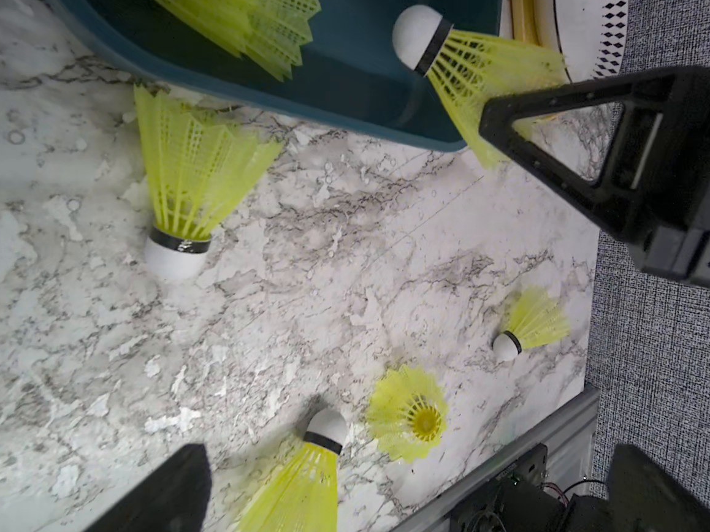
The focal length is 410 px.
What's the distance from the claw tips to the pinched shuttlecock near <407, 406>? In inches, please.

9.7

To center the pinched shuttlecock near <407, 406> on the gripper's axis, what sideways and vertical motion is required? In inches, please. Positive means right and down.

(0.2, 7.0)

